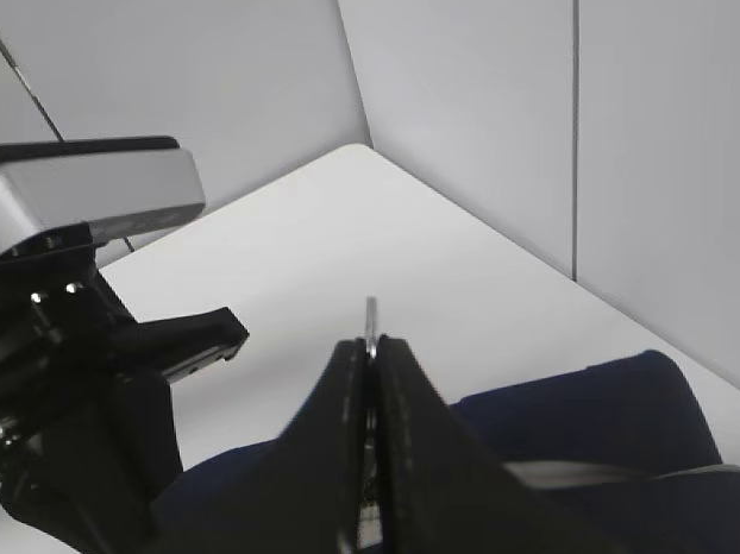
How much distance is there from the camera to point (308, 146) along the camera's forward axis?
2.601ft

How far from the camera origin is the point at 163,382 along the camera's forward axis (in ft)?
0.753

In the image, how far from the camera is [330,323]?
566 millimetres

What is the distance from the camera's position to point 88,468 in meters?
0.204

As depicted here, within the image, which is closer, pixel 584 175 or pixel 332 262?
pixel 584 175

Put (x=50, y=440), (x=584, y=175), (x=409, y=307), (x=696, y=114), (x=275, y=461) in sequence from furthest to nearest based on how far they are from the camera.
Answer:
(x=409, y=307), (x=584, y=175), (x=696, y=114), (x=50, y=440), (x=275, y=461)

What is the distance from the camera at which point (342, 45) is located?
2.424 ft

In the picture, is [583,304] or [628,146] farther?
[583,304]

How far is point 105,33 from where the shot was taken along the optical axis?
1.954ft

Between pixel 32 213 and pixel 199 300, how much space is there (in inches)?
18.90

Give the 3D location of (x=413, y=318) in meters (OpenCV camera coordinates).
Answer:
(0.041, 0.038, 0.546)

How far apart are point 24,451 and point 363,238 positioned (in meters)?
0.475

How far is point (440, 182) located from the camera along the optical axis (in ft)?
2.245

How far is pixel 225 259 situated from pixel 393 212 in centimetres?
20.4

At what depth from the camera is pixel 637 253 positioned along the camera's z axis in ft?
1.450

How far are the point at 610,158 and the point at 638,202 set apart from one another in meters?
0.037

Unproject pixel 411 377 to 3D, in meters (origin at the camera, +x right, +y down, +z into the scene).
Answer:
(0.007, 0.017, 0.098)

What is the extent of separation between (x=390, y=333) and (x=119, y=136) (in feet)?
1.262

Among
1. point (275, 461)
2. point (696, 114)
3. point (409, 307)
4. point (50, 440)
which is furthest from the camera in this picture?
point (409, 307)

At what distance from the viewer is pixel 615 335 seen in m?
0.479

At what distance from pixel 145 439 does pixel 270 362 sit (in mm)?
333

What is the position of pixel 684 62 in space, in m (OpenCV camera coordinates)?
(0.178, -0.122, 0.326)

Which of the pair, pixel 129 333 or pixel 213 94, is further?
pixel 213 94
